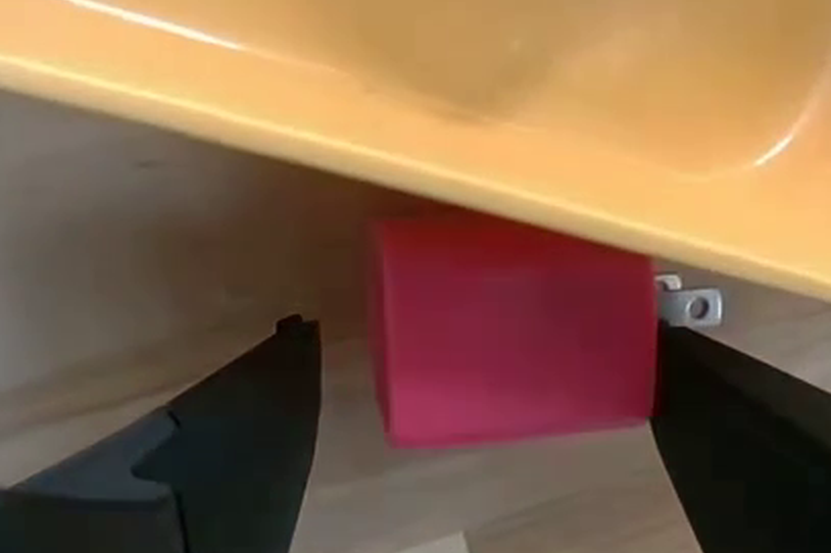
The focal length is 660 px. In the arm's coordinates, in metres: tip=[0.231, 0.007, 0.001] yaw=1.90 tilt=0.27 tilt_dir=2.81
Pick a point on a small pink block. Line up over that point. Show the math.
Small pink block: pixel (517, 356)
Going straight down, the gripper lands at: (491, 343)
Error right in the picture: about 0.000 m
Error up in the picture: about 0.002 m
Picture right, in the arm's axes = (cos(yaw), sin(yaw)) = (cos(1.90), sin(1.90)) = (-0.323, 0.946)
Picture up, in the arm's axes = (-sin(yaw), cos(yaw)) = (-0.946, -0.323)
Move = error right * picture right + error up * picture up = 0.000 * (-0.323, 0.946) + 0.002 * (-0.946, -0.323) = (-0.002, -0.001) m
Goal = tip + move = (0.231, 0.007) + (-0.002, -0.001) = (0.229, 0.006) m
Length of the move = sqrt((-0.002)^2 + (-0.001)^2) = 0.002 m
Already lined up (within 0.02 m)? 0.002 < 0.02, so yes
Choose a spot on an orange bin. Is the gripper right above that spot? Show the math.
Orange bin: pixel (376, 45)
Going straight down, the gripper lands at: (491, 343)
Error right in the picture: about -0.017 m
Error up in the picture: about 0.049 m
Picture right, in the arm's axes = (cos(yaw), sin(yaw)) = (cos(1.90), sin(1.90)) = (-0.323, 0.946)
Picture up, in the arm's axes = (-sin(yaw), cos(yaw)) = (-0.946, -0.323)
Move = error right * picture right + error up * picture up = -0.017 * (-0.323, 0.946) + 0.049 * (-0.946, -0.323) = (-0.041, -0.032) m
Goal = tip + move = (0.231, 0.007) + (-0.041, -0.032) = (0.190, -0.025) m
Length of the move = sqrt((-0.041)^2 + (-0.032)^2) = 0.052 m
Lined up (within 0.02 m)? 0.052 >= 0.02, so no
